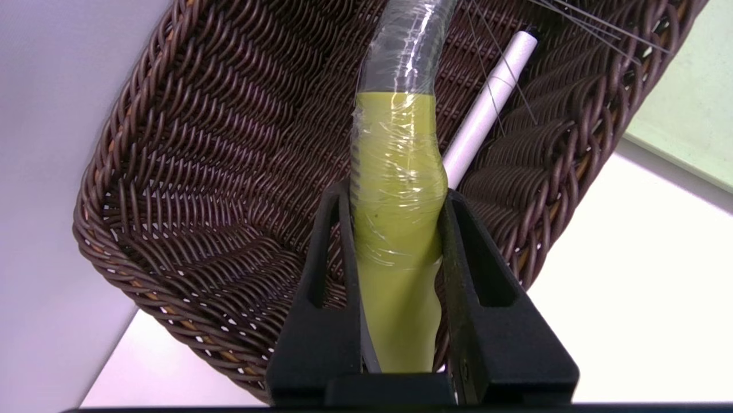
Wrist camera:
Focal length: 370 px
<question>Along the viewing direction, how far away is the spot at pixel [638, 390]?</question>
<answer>The range from the camera to the spot at pixel [638, 390] is 21.6 cm.</answer>
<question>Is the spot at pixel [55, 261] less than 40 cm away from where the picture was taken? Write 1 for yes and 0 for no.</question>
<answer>1</answer>
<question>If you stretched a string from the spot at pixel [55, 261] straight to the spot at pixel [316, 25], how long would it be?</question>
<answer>As the crow flies, the spot at pixel [55, 261] to the spot at pixel [316, 25] is 21.6 cm.</answer>
